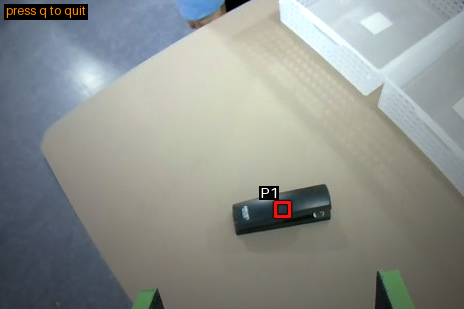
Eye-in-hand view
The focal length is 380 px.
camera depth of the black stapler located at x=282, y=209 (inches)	17
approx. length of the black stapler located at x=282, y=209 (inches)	5
